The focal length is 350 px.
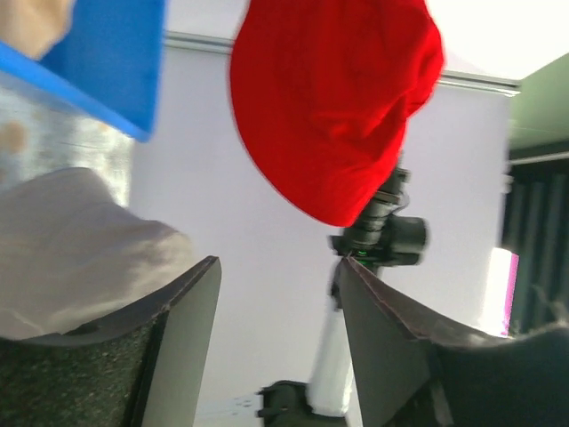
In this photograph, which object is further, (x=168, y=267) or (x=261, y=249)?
(x=261, y=249)

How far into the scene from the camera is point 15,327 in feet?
0.86

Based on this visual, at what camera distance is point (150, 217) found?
839mm

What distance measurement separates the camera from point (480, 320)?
910mm

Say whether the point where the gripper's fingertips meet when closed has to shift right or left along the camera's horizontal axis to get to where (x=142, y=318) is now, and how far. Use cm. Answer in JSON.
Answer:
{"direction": "left", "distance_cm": 3.0}

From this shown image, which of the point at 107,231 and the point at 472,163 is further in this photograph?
the point at 472,163

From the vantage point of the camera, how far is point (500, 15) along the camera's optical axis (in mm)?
650

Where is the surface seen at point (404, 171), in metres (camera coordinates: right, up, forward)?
(0.161, 0.065, 0.475)

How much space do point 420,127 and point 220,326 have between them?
0.71m

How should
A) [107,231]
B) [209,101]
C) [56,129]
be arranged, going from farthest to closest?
[209,101] → [56,129] → [107,231]

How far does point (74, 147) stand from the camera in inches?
21.13

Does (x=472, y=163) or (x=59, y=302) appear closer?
(x=59, y=302)

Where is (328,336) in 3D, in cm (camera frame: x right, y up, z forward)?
(6.4, -18.2, 53.1)

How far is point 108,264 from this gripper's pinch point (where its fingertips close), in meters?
0.20

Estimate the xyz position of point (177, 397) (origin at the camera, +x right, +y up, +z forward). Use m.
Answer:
(-0.029, -0.048, 0.091)

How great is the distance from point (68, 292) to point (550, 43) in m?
0.95

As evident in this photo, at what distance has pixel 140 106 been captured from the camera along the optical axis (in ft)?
1.67

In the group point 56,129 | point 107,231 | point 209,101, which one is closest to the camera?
point 107,231

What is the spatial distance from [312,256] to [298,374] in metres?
0.31

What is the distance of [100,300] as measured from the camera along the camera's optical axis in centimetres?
27.6

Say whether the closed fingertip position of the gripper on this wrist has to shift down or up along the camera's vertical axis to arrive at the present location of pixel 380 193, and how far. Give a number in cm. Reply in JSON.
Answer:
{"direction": "up", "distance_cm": 5.0}

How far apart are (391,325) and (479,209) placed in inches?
36.80

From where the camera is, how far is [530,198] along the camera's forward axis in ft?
7.49

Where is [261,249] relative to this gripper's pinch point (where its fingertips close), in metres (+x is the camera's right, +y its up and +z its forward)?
(-0.060, -0.060, 0.723)

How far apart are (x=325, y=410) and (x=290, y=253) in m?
0.41

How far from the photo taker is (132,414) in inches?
2.71

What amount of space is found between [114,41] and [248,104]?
0.32m
